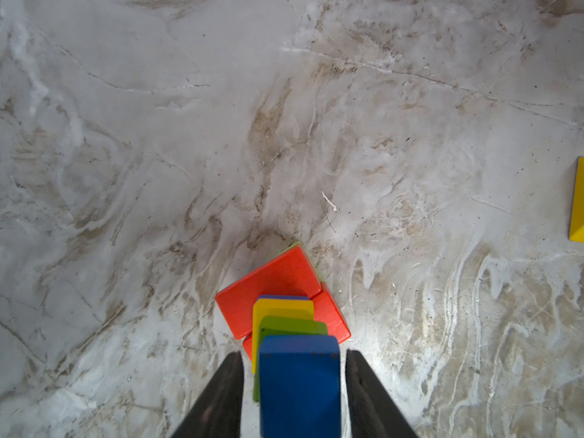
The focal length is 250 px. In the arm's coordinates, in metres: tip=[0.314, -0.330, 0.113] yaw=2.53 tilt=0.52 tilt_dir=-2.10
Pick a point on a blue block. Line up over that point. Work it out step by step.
Blue block: at (300, 368)
Where the gripper would land: (295, 370)
Gap right in the image ≈ 0.002 m
Gap up in the image ≈ 0.005 m
Image right, in the arm's axes = (cos(yaw), sin(yaw)) = (cos(2.53), sin(2.53)) = (-0.819, 0.574)
Image up, in the arm's axes = (-sin(yaw), cos(yaw)) = (-0.574, -0.819)
Move = gap right × image right + gap up × image up = 0.002 × (-0.819, 0.574) + 0.005 × (-0.574, -0.819) = (-0.005, -0.003) m
Target = tip + move = (0.314, -0.330) + (-0.005, -0.003) = (0.309, -0.333) m
Distance to move = √((-0.005)² + (-0.003)²) = 0.006 m
Lined up before moving (within 0.02 m)? 0.006 < 0.02, so yes
